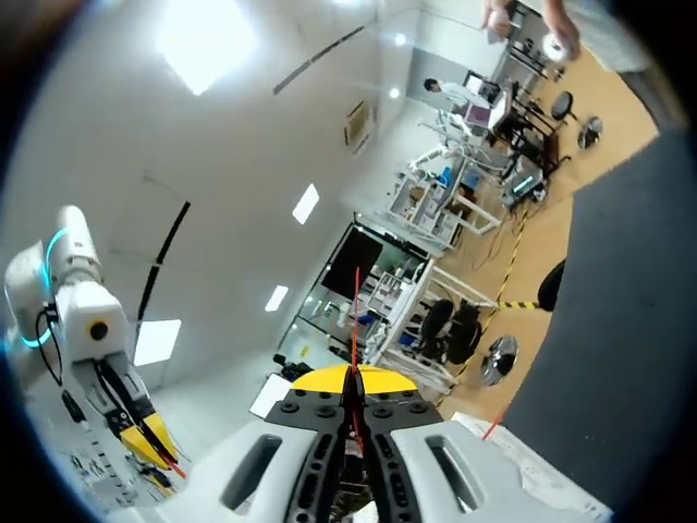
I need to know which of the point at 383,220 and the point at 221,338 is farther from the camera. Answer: the point at 383,220
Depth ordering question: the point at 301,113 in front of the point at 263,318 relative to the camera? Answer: yes
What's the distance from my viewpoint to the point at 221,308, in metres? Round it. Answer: approx. 2.8 meters
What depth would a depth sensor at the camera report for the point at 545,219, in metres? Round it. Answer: approx. 1.4 meters
